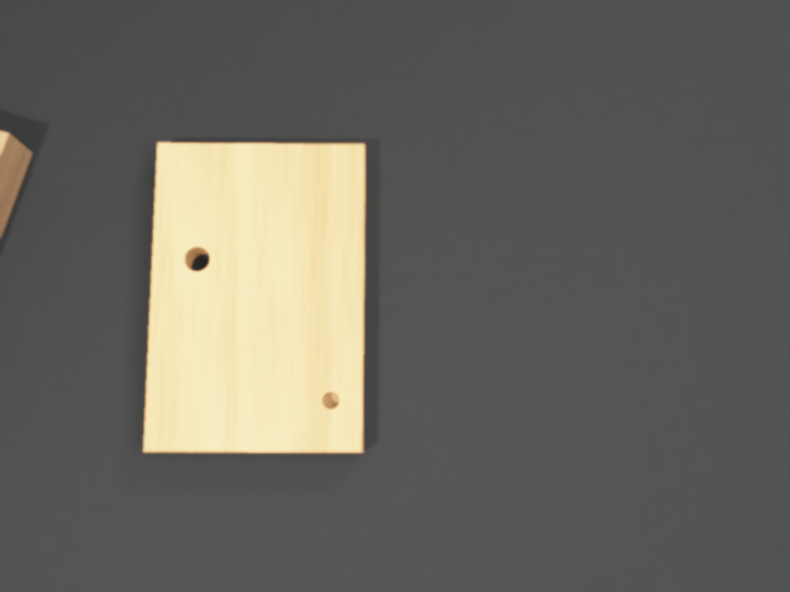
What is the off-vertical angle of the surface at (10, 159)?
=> 0°
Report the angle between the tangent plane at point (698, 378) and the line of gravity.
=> 90°
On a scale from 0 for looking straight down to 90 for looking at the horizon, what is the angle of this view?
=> 9°
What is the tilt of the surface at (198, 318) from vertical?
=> 90°
